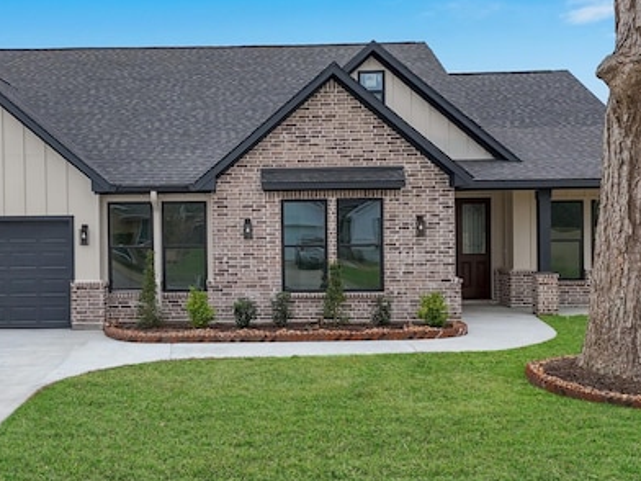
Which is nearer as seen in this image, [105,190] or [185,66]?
[105,190]

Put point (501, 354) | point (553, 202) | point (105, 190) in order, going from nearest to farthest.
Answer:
point (501, 354) < point (105, 190) < point (553, 202)

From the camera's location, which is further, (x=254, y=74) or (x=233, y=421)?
(x=254, y=74)

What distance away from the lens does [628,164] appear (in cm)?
755

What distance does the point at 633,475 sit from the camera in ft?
16.6

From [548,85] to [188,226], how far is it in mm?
10891

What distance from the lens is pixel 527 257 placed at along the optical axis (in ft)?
46.9

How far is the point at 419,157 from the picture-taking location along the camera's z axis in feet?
39.6

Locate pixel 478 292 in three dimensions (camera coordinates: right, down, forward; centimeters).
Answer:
(372, 123, 1528)

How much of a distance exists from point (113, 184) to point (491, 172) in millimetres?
7810

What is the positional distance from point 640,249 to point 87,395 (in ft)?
21.5

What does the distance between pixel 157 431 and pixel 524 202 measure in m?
10.8

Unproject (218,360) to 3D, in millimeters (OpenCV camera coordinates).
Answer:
(-1492, 1750, 8841)

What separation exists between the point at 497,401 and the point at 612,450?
1.49 m

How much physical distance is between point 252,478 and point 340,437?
1.21 metres

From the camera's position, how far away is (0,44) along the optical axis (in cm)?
1784

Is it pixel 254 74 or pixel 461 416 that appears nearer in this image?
pixel 461 416

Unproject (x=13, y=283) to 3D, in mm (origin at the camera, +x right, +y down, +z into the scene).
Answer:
(-6010, 855, 11459)

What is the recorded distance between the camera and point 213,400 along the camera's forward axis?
674 centimetres

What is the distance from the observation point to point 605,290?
7.73m

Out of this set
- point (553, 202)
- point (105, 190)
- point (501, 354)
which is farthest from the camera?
point (553, 202)

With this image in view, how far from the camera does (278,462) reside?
4996mm

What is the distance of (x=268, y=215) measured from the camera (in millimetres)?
11801
